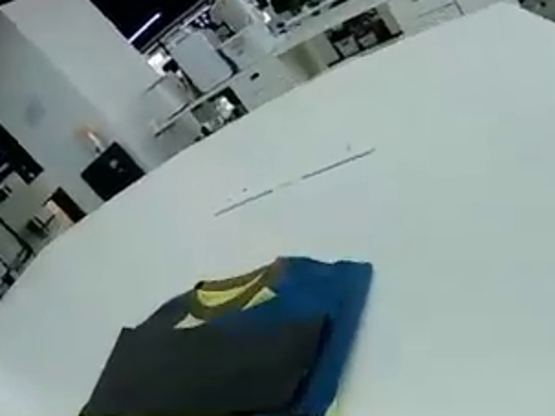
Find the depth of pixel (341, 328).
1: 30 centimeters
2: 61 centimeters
1
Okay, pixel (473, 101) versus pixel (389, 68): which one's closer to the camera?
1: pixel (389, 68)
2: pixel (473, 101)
2
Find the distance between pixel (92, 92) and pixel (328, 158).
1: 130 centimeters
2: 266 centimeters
2
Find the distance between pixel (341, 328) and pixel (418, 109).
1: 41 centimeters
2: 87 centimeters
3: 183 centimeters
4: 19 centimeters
1
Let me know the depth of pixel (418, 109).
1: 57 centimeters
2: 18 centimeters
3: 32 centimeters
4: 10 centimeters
1
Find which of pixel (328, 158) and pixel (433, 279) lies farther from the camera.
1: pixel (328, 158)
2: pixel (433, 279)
1
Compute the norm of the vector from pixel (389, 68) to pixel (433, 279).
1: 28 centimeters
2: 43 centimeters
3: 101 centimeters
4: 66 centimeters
4
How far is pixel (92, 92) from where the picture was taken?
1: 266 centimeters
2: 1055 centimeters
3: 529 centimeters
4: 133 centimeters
1
